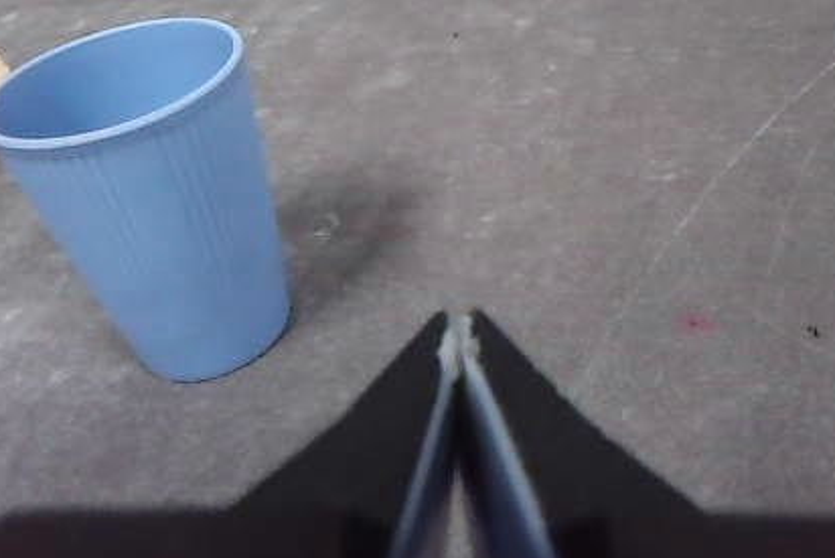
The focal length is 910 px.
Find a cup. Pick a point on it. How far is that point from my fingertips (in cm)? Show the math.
Where the fingertips would meet: at (459, 333), depth ≈ 13.4 cm
Cup: at (126, 130), depth ≈ 24.5 cm
Forward = object depth - fingertip depth = 24.5 - 13.4 = 11.1 cm
Right of the fingertips ≈ -8.9 cm
Down from the fingertips ≈ -3.3 cm
Distance = √(forward² + right² + down²) = √(11.1² + (-8.9)² + (-3.3)²) = 14.6 cm
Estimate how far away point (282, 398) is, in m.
0.303
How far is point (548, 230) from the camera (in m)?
0.356
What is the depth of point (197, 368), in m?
0.309
